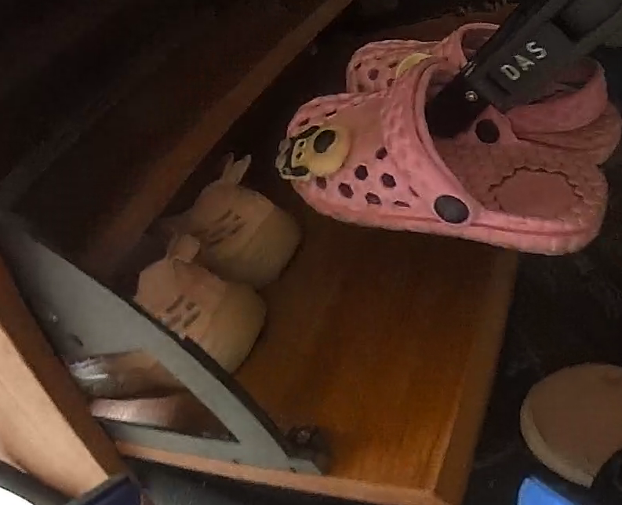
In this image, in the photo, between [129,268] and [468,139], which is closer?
[468,139]

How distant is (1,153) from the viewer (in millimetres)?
343

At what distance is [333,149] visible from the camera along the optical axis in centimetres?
23.6

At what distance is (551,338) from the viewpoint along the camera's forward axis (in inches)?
20.55

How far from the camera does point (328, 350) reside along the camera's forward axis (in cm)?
28.5

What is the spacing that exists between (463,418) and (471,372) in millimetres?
23

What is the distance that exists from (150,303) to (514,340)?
0.36m

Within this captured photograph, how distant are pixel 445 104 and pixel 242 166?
14.5cm

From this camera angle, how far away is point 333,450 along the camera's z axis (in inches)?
9.31

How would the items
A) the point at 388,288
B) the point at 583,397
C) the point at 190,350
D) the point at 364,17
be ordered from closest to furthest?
the point at 190,350
the point at 388,288
the point at 583,397
the point at 364,17

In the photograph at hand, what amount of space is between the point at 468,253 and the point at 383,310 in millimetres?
56

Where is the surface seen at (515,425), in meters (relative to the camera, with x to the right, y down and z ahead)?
(0.174, 0.143, 0.458)

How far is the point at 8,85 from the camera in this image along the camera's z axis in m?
0.28

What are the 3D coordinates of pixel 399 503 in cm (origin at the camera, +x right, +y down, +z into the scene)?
(3.6, 10.0, 21.8)

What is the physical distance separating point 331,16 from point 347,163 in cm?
19.8

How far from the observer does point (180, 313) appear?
289 mm

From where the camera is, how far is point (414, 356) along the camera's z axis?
26.2 cm

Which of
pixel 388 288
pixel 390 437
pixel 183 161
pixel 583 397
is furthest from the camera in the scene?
pixel 583 397

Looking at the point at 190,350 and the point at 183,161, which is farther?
the point at 183,161

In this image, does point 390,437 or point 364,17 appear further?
point 364,17

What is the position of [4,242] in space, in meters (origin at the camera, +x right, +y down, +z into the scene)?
(-0.109, -0.007, 0.188)

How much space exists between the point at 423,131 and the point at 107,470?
252 millimetres

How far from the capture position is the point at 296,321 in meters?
0.31
